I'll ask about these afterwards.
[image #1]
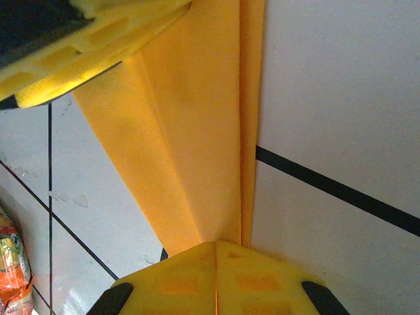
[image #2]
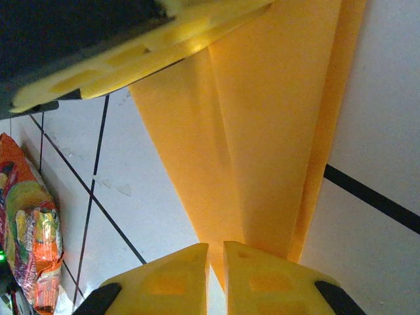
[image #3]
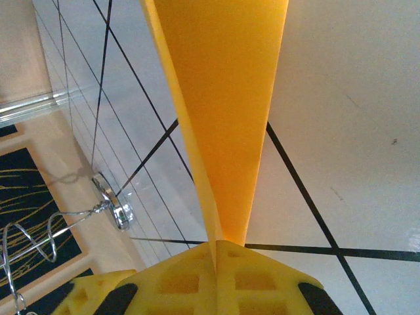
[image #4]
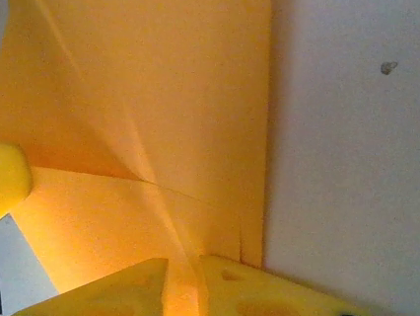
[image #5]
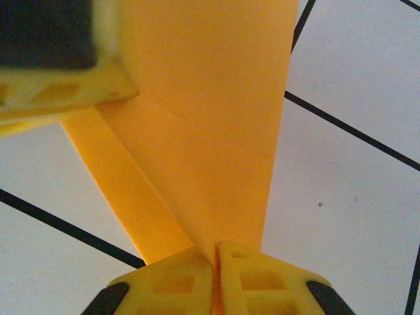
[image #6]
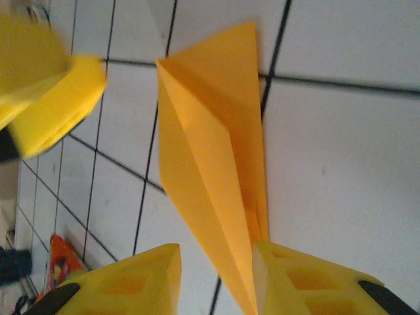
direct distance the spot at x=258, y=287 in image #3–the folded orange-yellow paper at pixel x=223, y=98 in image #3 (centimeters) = 7.6
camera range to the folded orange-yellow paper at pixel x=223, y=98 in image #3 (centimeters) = 11.4
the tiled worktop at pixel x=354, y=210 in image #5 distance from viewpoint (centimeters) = 12.3
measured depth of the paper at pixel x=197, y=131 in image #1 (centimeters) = 8.7
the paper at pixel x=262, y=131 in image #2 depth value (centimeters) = 8.7
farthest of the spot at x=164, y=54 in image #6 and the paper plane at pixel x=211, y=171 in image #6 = spot at x=164, y=54 in image #6
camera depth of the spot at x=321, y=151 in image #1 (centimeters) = 6.7
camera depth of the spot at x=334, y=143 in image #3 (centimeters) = 9.4
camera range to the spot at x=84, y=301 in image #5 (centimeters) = 9.6
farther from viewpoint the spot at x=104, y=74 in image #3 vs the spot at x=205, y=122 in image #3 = spot at x=104, y=74 in image #3
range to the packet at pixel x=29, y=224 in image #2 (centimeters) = 19.8
